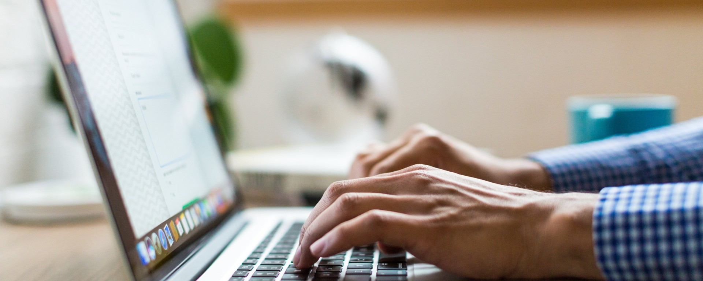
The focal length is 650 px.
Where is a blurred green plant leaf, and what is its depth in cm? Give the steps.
Location: (217, 52)
Opposite edges: (207, 18), (228, 90)
Size in pixels = √((228 - 207)² + (90 - 18)²) = 75 px
Actual size ≈ 8.3 cm
Depth = focal length · actual size / size in pixels = 650 · 8.3 / 75 = 71.9 cm
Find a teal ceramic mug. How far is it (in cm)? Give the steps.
Location: (618, 114)
Opposite edges: (571, 120), (676, 106)
Size in pixels = √((676 - 571)² + (120 - 106)²) = 106 px
Actual size ≈ 8.6 cm
Depth = focal length · actual size / size in pixels = 650 · 8.6 / 106 = 52.7 cm
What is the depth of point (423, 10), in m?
0.874
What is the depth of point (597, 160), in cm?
47.0
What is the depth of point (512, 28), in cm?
84.6
